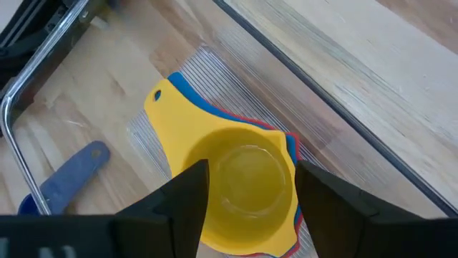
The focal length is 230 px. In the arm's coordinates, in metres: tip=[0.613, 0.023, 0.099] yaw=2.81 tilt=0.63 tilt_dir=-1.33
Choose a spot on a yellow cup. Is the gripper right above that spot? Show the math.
Yellow cup: at (248, 224)
Spot straight below the gripper: (277, 168)
Gap right in the image ≈ -0.020 m
Gap up in the image ≈ -0.038 m
Image right, in the arm's axes = (cos(yaw), sin(yaw)) = (cos(2.81), sin(2.81)) = (-0.946, 0.326)
Image up, in the arm's axes = (-sin(yaw), cos(yaw)) = (-0.326, -0.946)
Move = gap right × image right + gap up × image up = -0.020 × (-0.946, 0.326) + (-0.038) × (-0.326, -0.946) = (0.031, 0.029) m
Goal = tip + move = (0.613, 0.023) + (0.031, 0.029) = (0.644, 0.052) m
Distance to move = √(0.031² + 0.029²) = 0.042 m
Lined up (within 0.02 m)? 0.042 ≥ 0.02, so no
